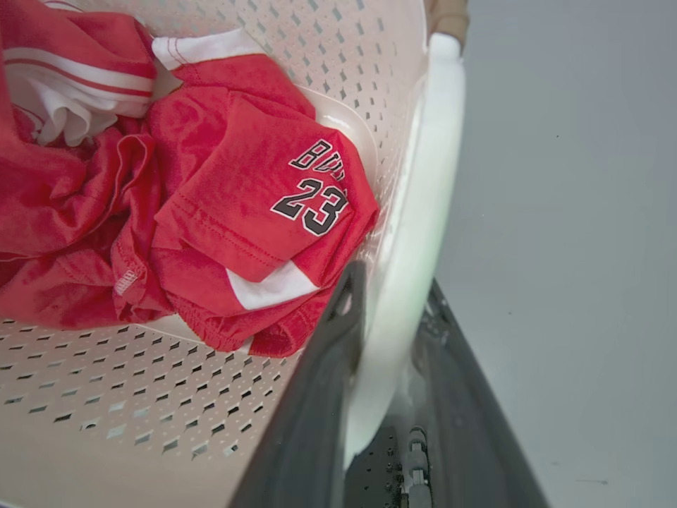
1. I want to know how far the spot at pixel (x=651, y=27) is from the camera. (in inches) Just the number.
13.1
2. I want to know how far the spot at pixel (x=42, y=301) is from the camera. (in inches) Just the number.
8.2
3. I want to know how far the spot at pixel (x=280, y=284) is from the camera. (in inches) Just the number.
8.1
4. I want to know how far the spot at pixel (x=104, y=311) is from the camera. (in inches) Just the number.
8.8
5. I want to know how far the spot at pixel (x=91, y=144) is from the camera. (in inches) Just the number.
8.7
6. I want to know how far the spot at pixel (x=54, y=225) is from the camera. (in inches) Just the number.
7.9
